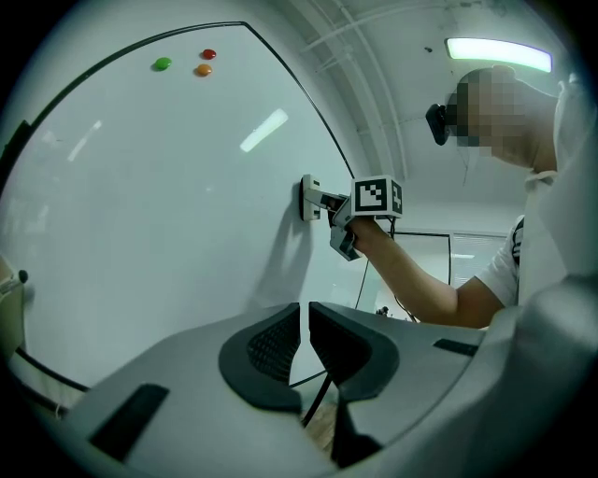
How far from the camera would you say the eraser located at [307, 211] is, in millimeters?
332 mm.
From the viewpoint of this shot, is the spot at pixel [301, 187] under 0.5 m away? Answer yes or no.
Yes.
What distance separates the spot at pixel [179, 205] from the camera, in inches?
6.4 in.
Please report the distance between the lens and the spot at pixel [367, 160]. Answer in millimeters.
2152 mm.
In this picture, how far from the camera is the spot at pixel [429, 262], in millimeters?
2373 mm.
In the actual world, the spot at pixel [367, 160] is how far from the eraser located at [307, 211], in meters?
2.504 m.
